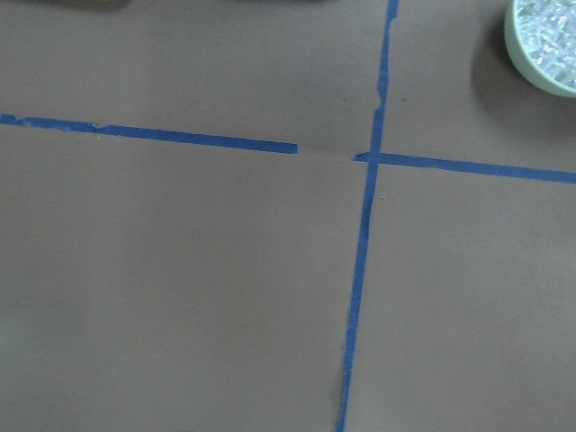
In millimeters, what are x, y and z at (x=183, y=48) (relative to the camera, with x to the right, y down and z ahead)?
(-101, -158, 395)

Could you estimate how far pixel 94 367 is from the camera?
400 millimetres

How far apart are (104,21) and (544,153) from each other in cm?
43.4

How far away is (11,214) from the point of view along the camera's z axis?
40.1 centimetres

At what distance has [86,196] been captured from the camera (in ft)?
1.308

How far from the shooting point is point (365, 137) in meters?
0.391

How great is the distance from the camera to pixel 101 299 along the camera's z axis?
39.9 centimetres

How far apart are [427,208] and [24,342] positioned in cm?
40.7

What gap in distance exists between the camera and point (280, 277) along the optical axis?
1.291 feet

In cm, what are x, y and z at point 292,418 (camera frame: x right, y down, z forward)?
(0.4, 19.3, 39.3)

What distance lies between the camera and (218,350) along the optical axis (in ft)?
1.297

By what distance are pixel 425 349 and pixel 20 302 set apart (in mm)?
390

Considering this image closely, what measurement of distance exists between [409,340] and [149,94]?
0.338m

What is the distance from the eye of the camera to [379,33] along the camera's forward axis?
390mm

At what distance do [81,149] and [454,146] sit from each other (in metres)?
0.354

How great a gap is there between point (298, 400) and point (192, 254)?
0.171 m

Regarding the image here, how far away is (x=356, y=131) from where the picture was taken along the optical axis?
0.391m

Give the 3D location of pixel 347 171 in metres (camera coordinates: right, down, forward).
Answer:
(0.055, -0.041, 0.391)
